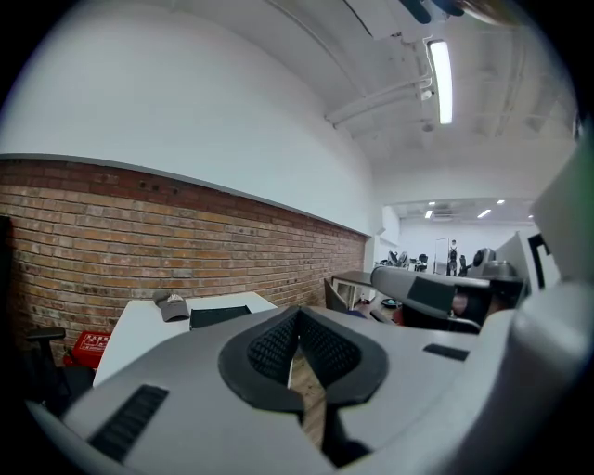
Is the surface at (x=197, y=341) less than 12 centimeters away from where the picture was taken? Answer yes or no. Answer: Yes.
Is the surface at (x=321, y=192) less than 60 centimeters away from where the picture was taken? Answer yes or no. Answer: No.
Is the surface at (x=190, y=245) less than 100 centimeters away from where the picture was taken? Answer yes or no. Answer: Yes.
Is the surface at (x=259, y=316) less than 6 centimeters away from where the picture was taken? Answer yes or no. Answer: No.
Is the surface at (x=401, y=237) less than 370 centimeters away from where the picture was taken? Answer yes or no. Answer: No.
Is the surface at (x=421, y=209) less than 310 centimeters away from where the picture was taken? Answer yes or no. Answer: No.
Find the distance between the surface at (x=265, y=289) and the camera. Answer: 108.8 centimeters.
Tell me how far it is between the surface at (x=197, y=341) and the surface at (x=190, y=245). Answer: 87.4 centimeters.
